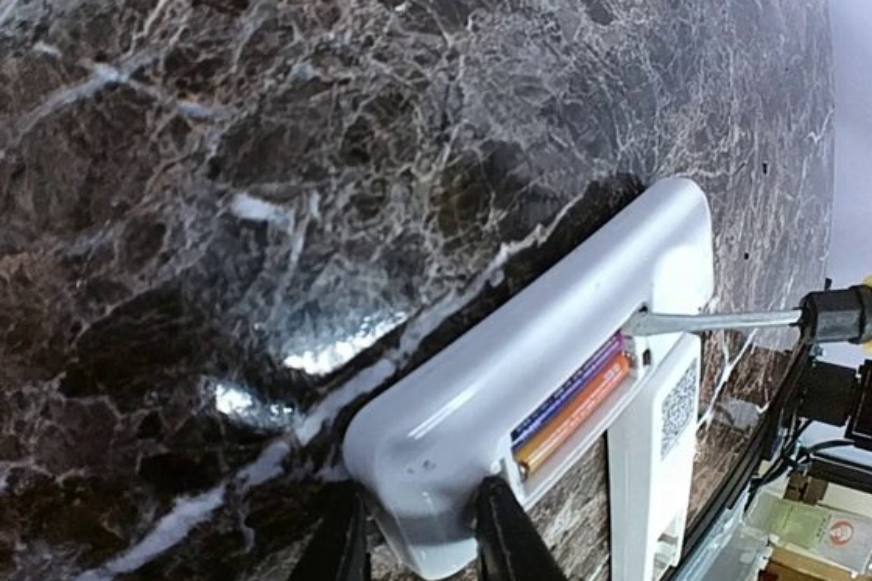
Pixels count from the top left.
Question: Tell me how far the end effector's fingertips are from the QR label.
Answer: 10.6 centimetres.

